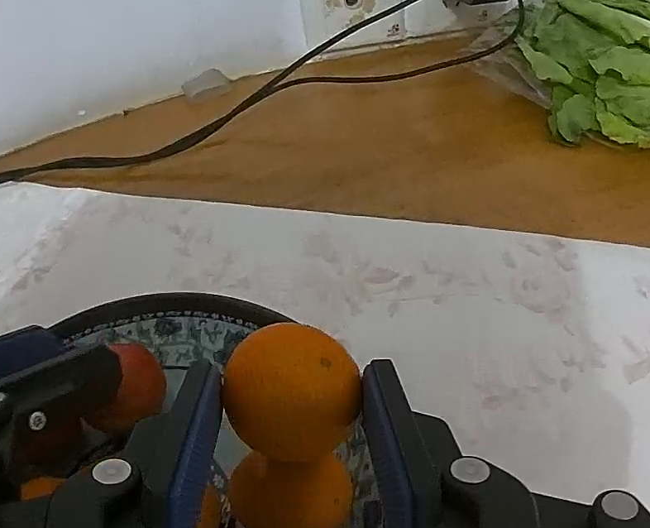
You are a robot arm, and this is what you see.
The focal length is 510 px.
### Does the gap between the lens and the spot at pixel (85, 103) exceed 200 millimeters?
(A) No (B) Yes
B

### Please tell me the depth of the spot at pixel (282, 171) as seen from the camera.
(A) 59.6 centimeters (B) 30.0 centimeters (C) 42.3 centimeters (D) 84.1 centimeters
B

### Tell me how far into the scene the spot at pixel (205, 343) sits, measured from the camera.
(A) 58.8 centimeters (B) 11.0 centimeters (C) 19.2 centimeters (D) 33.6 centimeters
C

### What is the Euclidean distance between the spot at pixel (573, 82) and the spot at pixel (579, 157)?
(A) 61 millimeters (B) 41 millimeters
A

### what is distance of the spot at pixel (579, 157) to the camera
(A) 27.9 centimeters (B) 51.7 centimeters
A

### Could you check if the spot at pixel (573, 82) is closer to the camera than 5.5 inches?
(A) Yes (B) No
B

